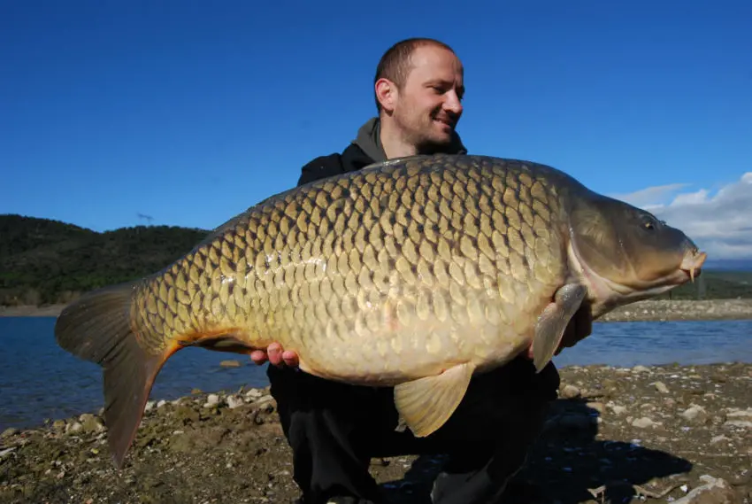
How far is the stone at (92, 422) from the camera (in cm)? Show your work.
Edge pixels: (79, 422), (102, 422)
True size ≈ 13.5 cm
Apparent size = 102 - 79 = 23 px
Focal length ≈ 630 px
Depth = focal length × true size / apparent size = 630 × 13.5 / 23 = 369.8 cm
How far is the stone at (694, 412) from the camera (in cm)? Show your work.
Edge pixels: (681, 414), (706, 414)
True size ≈ 14.0 cm
Apparent size = 706 - 681 = 25 px
Depth = focal length × true size / apparent size = 630 × 14.0 / 25 = 352.8 cm
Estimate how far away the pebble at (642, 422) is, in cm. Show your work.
Edge pixels: (631, 422), (656, 422)
True size ≈ 13.0 cm
Apparent size = 656 - 631 = 25 px
Depth = focal length × true size / apparent size = 630 × 13.0 / 25 = 327.6 cm
